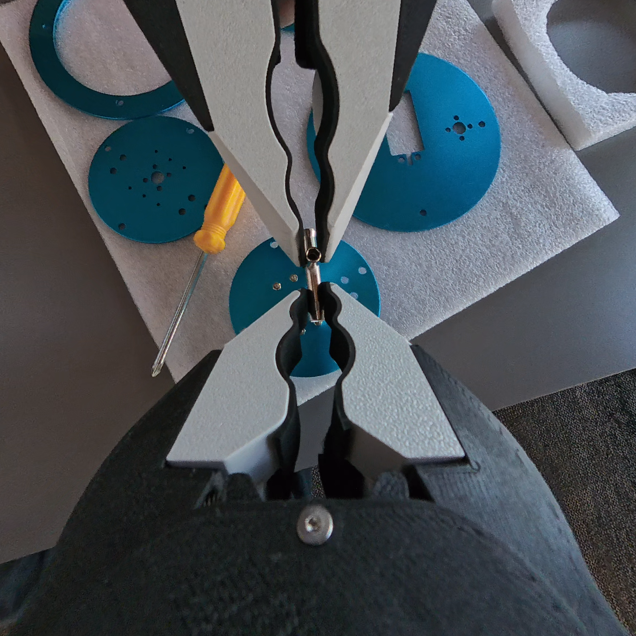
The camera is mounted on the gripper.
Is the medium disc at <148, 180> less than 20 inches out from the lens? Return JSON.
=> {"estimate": true}
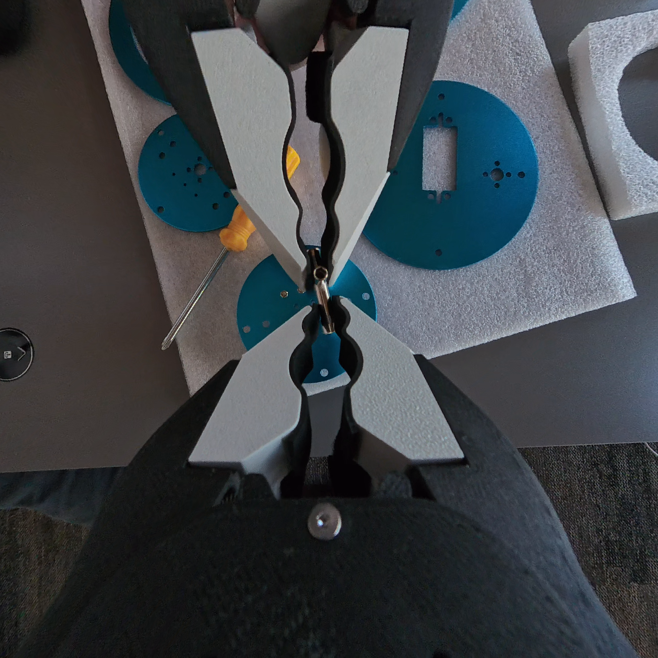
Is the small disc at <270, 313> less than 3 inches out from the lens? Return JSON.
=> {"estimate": false}
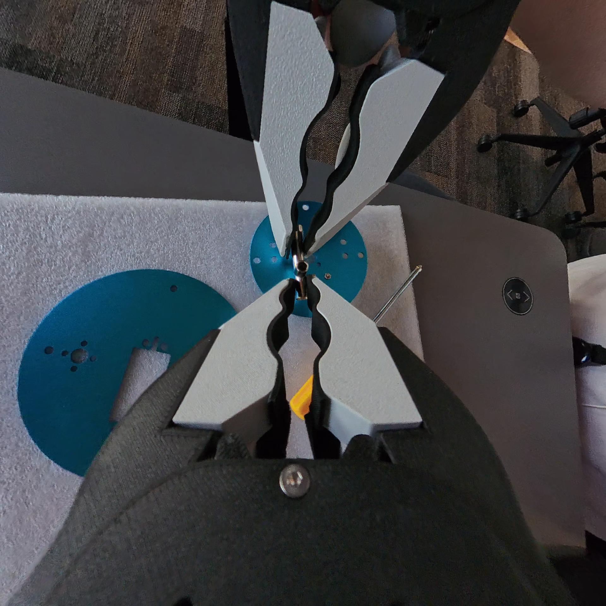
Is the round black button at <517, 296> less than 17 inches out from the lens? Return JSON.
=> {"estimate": true}
